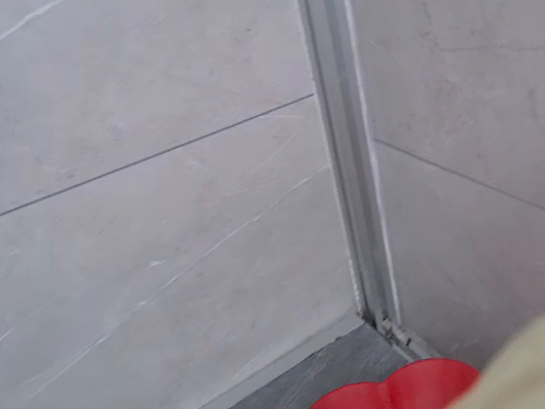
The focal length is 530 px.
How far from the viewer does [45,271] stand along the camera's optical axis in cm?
46.3

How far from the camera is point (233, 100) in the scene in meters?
0.482

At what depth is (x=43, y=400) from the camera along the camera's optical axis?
491 mm

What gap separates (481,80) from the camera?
0.354 metres

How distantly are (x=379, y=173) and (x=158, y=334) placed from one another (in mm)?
247

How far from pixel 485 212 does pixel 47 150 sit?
32.8 cm

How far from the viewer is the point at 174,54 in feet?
1.490

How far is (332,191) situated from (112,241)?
0.204 meters

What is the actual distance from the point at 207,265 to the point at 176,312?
49 millimetres

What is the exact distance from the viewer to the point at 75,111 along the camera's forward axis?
43.9cm

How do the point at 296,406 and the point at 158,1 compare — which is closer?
the point at 158,1

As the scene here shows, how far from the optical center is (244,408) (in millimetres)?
515

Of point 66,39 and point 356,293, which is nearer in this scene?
point 66,39

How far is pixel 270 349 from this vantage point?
0.573m

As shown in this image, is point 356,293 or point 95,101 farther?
point 356,293

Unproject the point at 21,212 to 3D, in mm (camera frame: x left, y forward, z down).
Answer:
(174, 446, 8)

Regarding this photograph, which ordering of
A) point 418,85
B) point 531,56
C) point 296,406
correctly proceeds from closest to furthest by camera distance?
point 531,56
point 418,85
point 296,406

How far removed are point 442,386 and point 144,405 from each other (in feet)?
0.918

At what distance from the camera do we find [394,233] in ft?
1.786

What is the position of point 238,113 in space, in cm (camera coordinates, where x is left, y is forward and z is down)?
(2.4, 48.7, -7.2)

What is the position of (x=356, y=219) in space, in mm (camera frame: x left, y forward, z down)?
(-87, 541, 16)

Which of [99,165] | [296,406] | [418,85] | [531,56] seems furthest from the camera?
[296,406]

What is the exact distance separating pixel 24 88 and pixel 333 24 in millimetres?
231
